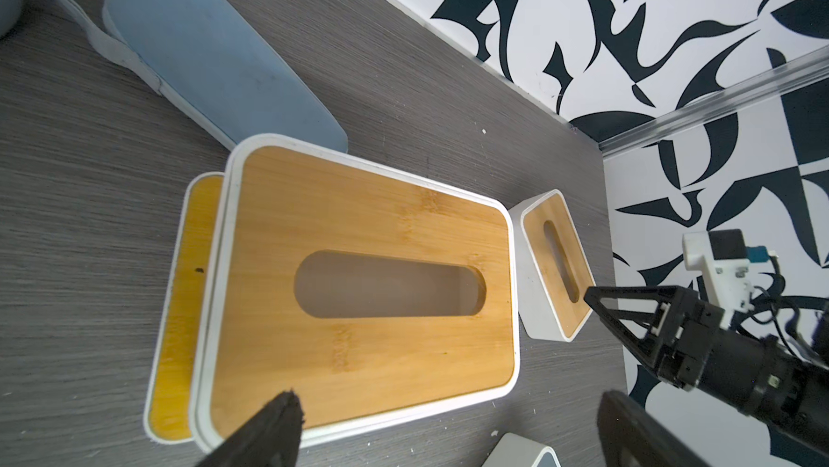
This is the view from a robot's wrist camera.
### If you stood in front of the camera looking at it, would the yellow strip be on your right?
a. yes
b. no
a. yes

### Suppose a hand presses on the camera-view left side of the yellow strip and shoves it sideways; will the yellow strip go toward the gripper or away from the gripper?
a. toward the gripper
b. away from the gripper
a. toward the gripper

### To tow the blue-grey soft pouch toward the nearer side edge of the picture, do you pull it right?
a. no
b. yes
a. no

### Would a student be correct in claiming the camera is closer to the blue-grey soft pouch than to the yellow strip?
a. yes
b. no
b. no

